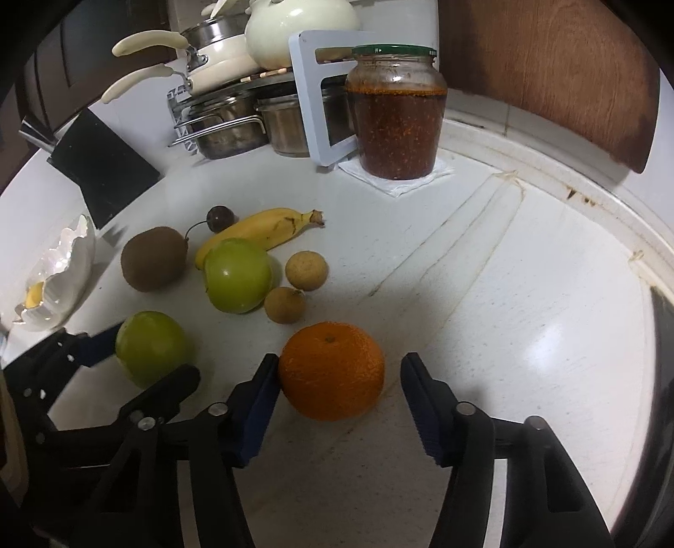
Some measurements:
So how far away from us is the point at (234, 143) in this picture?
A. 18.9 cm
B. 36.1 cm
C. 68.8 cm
B
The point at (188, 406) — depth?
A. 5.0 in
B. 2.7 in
A
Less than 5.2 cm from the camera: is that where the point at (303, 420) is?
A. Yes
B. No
B
